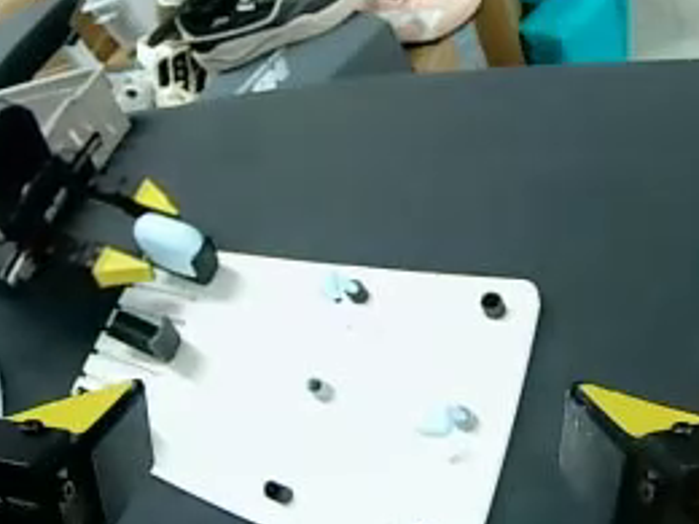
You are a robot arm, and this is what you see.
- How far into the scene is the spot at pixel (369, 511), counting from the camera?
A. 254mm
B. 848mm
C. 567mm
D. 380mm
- A. 254mm
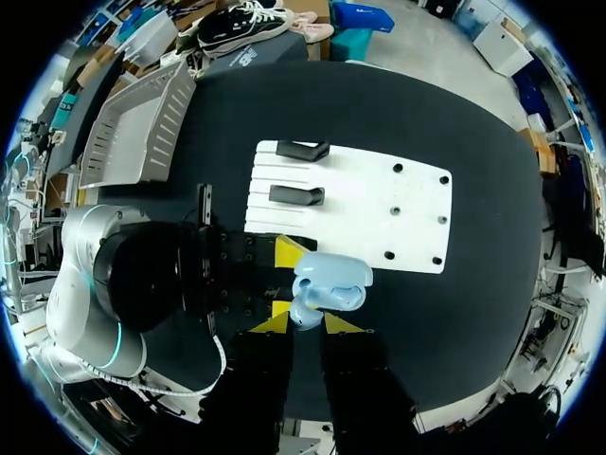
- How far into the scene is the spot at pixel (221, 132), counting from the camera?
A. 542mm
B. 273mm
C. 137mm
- B. 273mm
